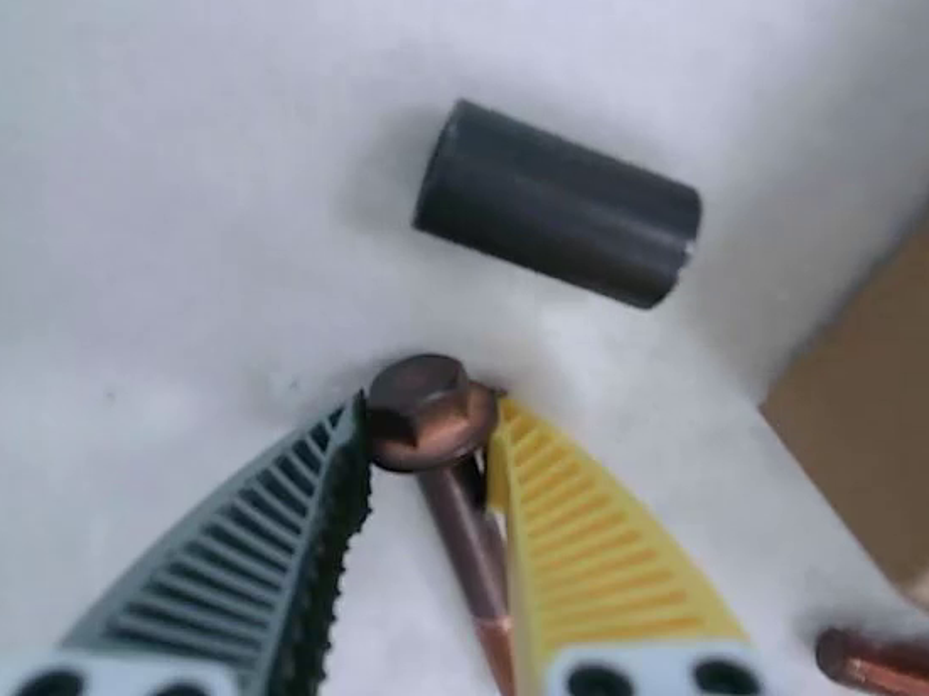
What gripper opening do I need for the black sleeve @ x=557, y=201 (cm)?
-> 1.8 centimetres
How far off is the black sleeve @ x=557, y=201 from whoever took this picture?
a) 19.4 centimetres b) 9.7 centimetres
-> b) 9.7 centimetres
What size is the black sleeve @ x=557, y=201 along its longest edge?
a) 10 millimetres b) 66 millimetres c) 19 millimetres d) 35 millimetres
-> d) 35 millimetres
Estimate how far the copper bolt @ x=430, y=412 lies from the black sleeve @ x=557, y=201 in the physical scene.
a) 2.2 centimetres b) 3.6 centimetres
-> b) 3.6 centimetres
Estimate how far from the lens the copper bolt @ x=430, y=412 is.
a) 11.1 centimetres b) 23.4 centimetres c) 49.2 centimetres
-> a) 11.1 centimetres
